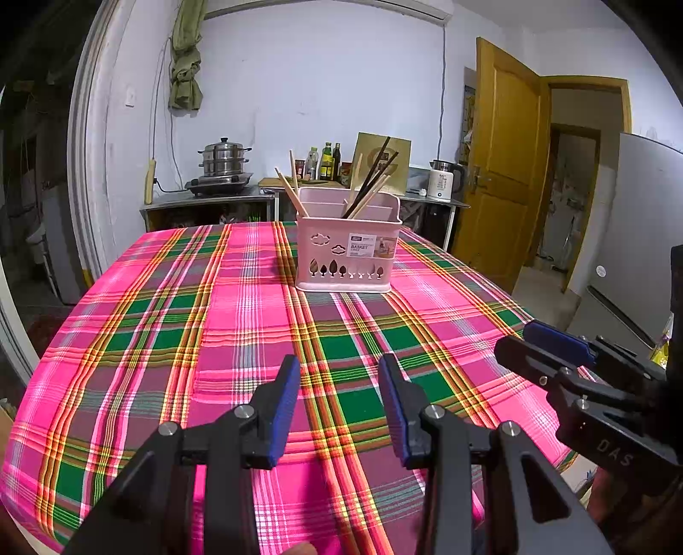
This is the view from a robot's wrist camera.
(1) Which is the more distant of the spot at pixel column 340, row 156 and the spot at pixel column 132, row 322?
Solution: spot at pixel column 340, row 156
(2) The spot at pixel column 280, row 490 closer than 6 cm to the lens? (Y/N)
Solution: N
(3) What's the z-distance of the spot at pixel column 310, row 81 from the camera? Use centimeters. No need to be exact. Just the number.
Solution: 127
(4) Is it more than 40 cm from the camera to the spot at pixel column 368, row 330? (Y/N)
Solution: N
